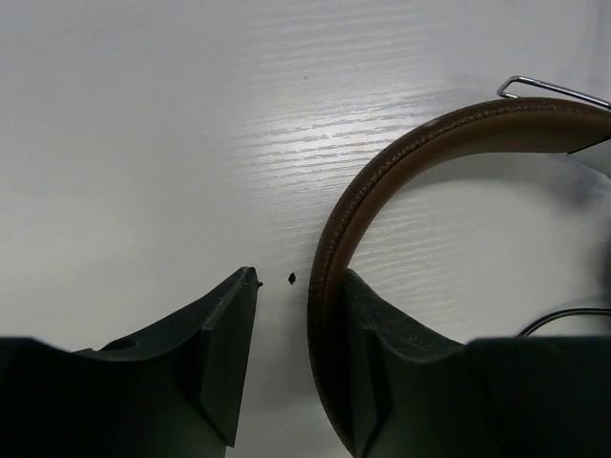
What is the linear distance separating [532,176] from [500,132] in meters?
0.04

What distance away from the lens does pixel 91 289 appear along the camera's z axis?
0.15 metres

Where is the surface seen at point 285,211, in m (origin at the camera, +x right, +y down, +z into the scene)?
(-0.009, -0.009, 0.147)

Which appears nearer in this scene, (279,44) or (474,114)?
(474,114)

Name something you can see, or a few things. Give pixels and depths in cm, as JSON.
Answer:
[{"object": "padded brown headband", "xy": [328, 248], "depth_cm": 12.8}]

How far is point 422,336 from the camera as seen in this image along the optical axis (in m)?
0.08

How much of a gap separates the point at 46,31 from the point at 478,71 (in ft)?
0.57

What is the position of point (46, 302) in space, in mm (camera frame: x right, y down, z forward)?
(-104, 27, 146)

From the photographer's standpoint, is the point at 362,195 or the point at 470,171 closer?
the point at 362,195

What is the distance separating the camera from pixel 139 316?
14.6cm

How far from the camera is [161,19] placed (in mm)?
148

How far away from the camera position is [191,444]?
3.12 inches

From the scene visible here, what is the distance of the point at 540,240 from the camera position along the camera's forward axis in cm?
14.8

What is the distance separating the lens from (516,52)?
5.86 inches

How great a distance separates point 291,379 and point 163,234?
7.6 centimetres

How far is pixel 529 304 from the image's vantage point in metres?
0.15

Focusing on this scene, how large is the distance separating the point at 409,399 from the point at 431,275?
10.0 centimetres

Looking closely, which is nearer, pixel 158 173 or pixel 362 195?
pixel 362 195
